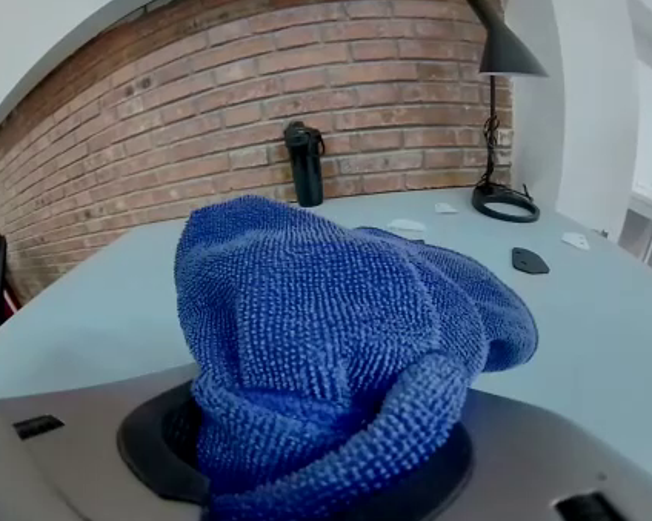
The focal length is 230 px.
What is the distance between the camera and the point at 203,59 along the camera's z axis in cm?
43.1

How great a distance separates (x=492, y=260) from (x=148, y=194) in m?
0.911

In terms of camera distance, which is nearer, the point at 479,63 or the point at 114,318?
the point at 114,318

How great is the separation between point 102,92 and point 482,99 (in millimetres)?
1170

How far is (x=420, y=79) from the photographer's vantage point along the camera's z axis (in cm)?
47.8

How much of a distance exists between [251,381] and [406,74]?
2.270 feet

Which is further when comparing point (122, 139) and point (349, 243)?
point (122, 139)

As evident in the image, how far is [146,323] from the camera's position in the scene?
0.255 metres

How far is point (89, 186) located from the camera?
585 mm

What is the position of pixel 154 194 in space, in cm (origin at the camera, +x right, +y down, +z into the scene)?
(-56.1, -21.0, 61.8)

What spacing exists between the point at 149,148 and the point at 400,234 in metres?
0.748

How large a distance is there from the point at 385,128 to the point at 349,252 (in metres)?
0.602

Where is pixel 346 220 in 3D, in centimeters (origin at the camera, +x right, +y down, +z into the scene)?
(4.5, -8.4, 48.4)

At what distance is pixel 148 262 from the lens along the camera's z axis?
41.0cm

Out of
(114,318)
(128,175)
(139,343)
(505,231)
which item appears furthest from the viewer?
(128,175)

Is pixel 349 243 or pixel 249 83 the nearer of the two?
pixel 349 243

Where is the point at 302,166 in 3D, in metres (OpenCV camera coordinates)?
(-0.056, -0.230, 0.535)

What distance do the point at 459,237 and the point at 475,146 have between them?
0.396 meters

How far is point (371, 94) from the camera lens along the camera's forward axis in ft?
1.646

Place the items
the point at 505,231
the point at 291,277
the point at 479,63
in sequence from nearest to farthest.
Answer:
the point at 291,277 < the point at 505,231 < the point at 479,63

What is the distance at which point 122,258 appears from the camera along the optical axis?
43.4cm

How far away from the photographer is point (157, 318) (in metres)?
0.262

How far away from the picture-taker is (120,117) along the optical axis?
1.582ft
